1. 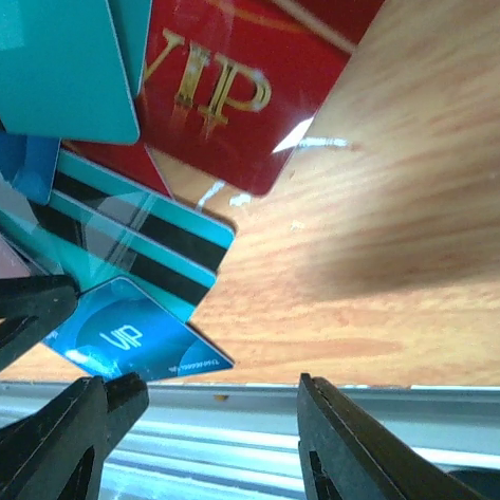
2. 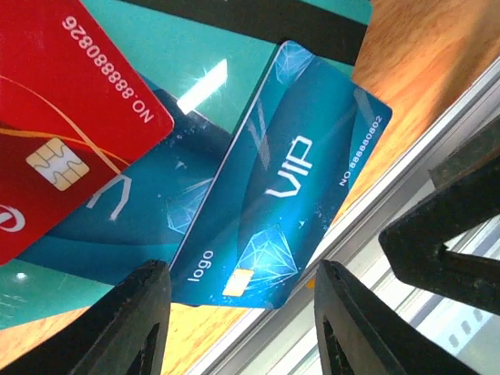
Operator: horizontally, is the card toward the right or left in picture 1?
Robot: left
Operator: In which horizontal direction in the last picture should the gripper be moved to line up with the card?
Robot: left
